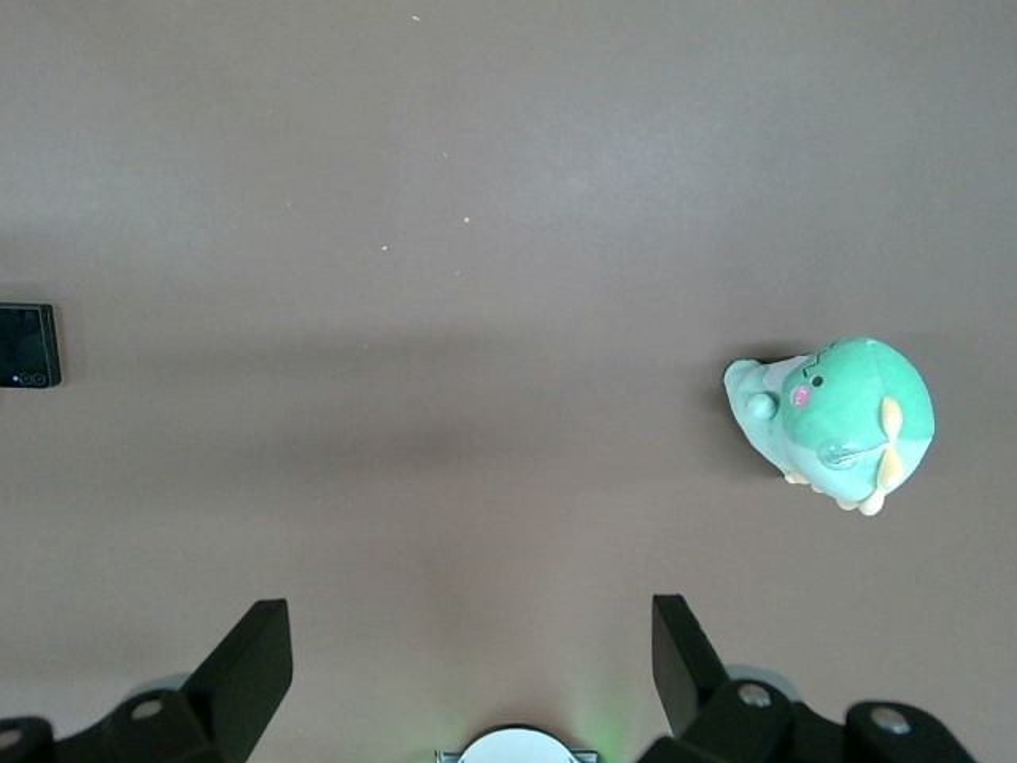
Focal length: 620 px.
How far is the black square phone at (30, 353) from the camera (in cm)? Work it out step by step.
Actual size ≈ 8.3 cm
Opposite edges: (30, 304), (30, 387)
Size in pixels = 387 − 304 = 83 px
Depth = focal length × actual size / size in pixels = 620 × 8.3 / 83 = 62.0 cm
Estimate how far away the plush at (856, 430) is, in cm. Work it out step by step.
Actual size ≈ 13.0 cm
Opposite edges: (786, 359), (906, 480)
Size in pixels = √((906 − 786)² + (480 − 359)²) = 170 px
Depth = focal length × actual size / size in pixels = 620 × 13.0 / 170 = 47.4 cm
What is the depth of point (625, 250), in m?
0.580
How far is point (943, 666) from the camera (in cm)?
67.0
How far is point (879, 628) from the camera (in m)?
0.662
